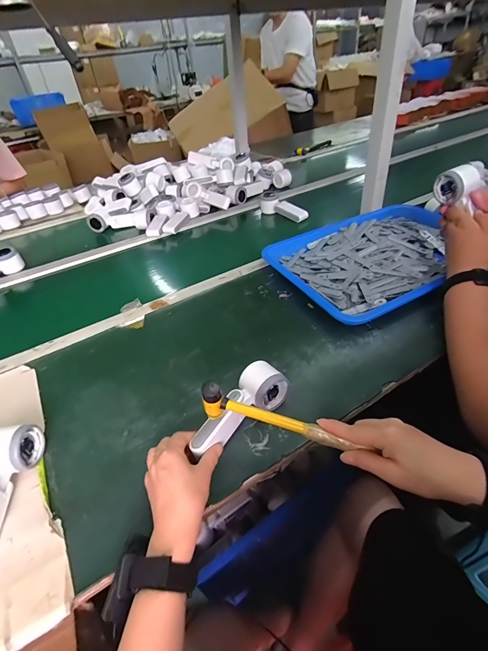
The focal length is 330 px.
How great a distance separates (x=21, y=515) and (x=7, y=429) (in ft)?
0.36

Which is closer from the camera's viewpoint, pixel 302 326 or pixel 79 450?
pixel 79 450

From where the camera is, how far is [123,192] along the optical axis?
3.553 feet

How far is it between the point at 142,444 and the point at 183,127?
2.07 m

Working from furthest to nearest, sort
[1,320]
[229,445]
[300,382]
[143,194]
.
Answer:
[143,194], [1,320], [300,382], [229,445]

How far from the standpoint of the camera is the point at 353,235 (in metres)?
0.80

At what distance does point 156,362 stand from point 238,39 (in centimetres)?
117.8

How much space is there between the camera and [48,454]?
1.534 feet

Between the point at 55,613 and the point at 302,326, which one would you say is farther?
the point at 302,326

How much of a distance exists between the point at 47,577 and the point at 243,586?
659 millimetres

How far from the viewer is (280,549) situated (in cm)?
86.1

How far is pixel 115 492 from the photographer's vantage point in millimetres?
420

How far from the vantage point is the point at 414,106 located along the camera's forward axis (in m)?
1.98

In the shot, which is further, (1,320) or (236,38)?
(236,38)

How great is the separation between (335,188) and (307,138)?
0.65m

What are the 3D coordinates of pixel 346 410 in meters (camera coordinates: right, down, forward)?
(0.150, 0.124, 0.485)

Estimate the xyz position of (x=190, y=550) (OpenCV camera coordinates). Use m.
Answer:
(-0.051, 0.211, 0.312)

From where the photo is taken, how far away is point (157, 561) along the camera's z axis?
29.8 centimetres

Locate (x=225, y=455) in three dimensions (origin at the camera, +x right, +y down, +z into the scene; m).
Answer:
(-0.025, 0.173, 0.443)

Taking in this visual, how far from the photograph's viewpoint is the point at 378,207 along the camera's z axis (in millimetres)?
928

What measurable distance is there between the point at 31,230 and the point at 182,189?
1.738 ft

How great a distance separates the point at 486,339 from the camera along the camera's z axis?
474 millimetres

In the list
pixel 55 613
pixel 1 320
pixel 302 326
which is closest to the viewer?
pixel 55 613
